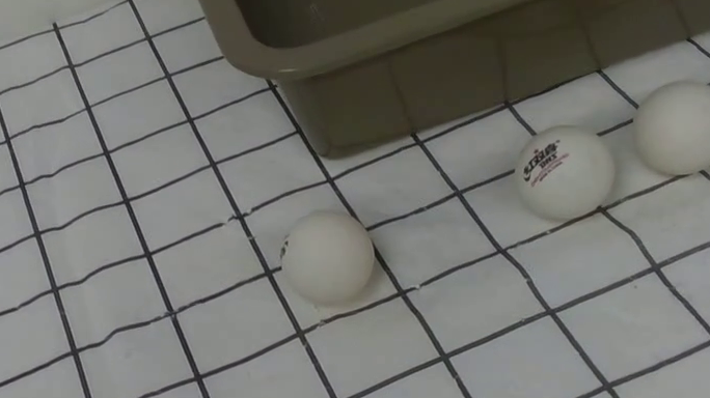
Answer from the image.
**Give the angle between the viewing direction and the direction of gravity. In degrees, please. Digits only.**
42

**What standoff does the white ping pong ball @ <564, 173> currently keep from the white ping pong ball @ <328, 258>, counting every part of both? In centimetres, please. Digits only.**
6.8

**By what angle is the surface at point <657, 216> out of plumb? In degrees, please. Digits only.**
90

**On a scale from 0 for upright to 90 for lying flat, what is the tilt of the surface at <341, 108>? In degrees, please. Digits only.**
15

